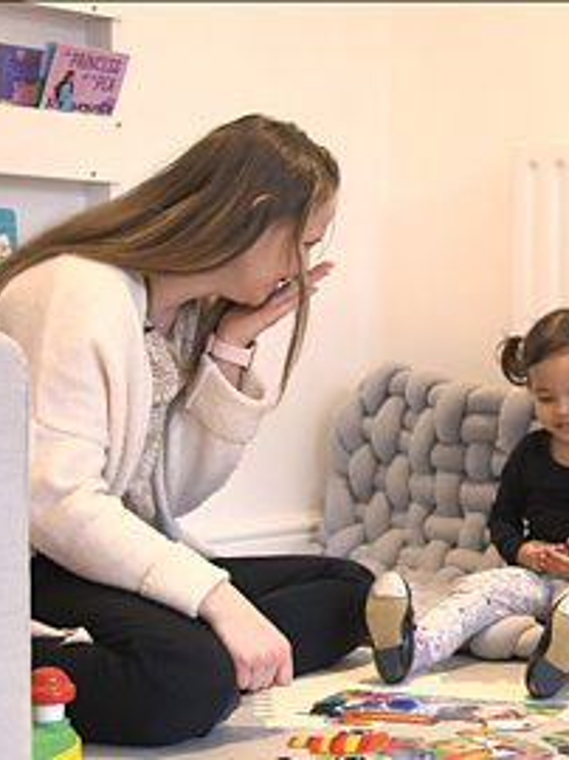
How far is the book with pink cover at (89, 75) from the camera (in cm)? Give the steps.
Opposite edges: (45, 72), (123, 85)
Actual span ≈ 10.0 cm
Apparent span = √((123 - 45)² + (85 - 72)²) = 79 px
Focal length ≈ 1620 px
Distance from the camera = focal length · actual span / apparent span = 1620 · 10.0 / 79 = 205.1 cm
